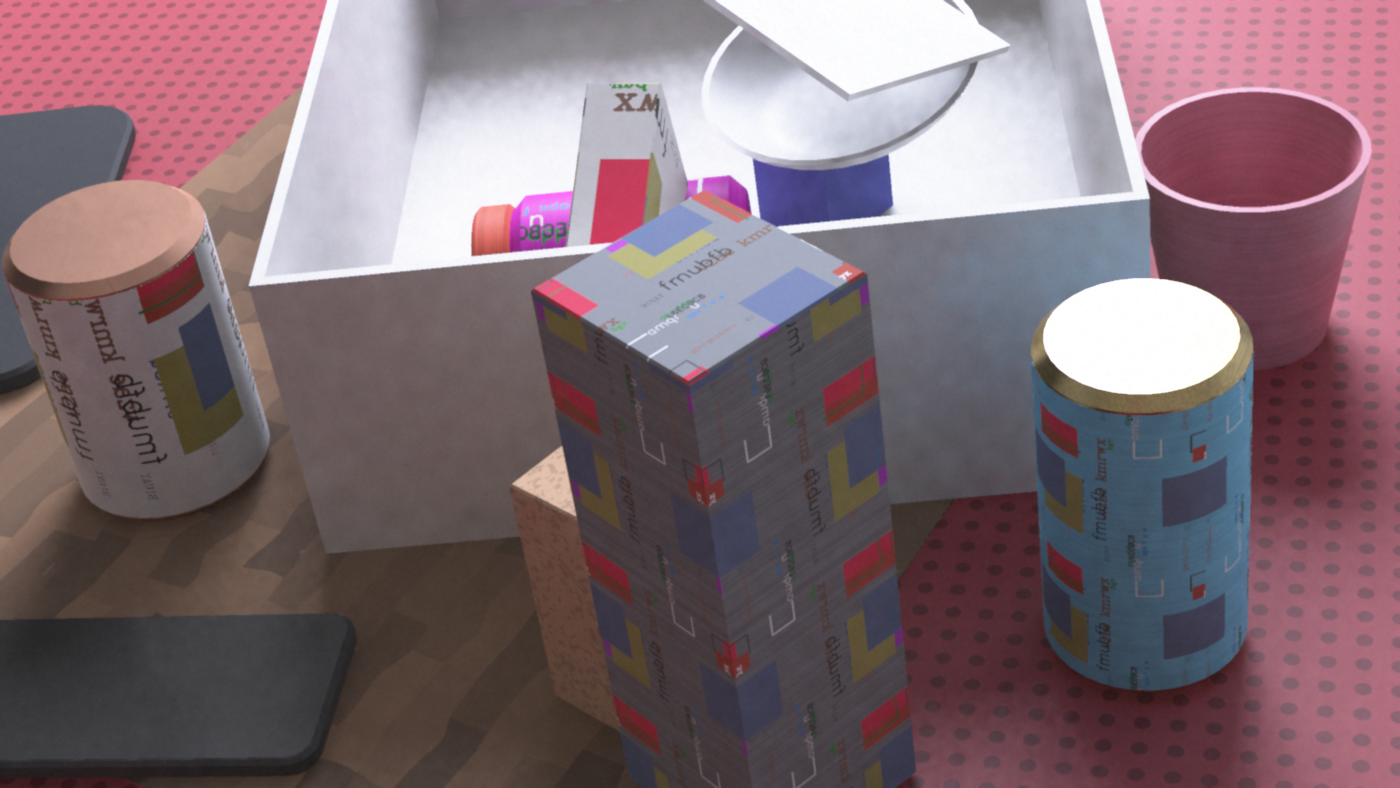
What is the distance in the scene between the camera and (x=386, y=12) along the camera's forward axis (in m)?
1.061

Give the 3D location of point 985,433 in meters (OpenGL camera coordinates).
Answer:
(0.100, -0.014, -0.844)

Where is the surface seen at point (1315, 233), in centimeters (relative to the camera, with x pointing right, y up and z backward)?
(21.8, 5.7, -85.5)

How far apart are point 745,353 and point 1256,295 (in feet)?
1.030

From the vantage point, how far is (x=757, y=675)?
26.86 inches

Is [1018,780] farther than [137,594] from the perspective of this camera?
No

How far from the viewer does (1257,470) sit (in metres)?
0.855

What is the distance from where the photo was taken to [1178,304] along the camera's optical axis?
734 millimetres

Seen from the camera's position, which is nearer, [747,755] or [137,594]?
[747,755]

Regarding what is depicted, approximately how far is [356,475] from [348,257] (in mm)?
118

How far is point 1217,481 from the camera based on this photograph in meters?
0.724

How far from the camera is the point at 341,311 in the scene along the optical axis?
814 mm

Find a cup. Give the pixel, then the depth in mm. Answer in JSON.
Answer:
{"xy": [1256, 244], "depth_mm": 854}

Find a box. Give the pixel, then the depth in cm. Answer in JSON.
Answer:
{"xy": [733, 502], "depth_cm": 64.4}

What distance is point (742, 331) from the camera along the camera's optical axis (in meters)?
0.628

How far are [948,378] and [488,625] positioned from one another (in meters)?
0.181

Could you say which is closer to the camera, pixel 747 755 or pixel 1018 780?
pixel 747 755

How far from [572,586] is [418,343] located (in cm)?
11.6

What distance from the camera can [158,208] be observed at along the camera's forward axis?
875 mm
